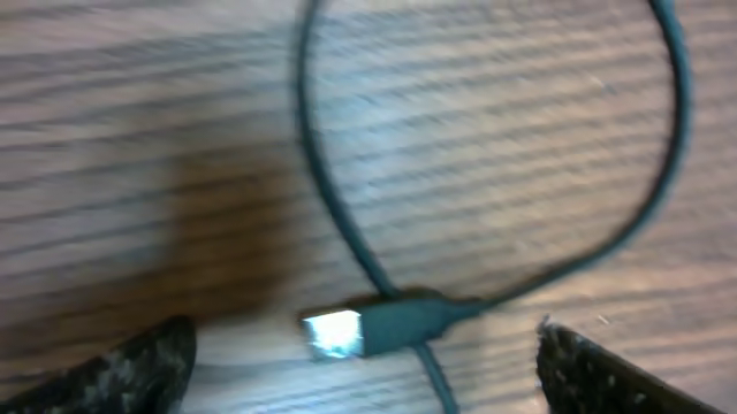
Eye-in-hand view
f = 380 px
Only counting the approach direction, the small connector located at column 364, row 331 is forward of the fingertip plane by 12 millimetres.
